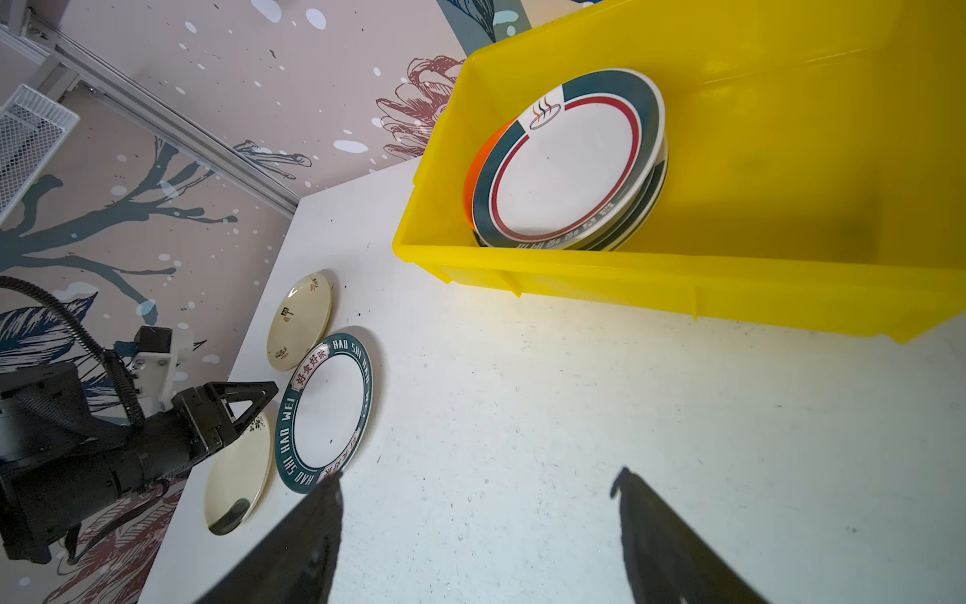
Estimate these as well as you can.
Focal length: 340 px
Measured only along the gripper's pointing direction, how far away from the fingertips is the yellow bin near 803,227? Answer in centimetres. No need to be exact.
18 centimetres.

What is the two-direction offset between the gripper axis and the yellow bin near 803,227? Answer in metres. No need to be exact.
0.23 metres to the right, 0.02 metres up.

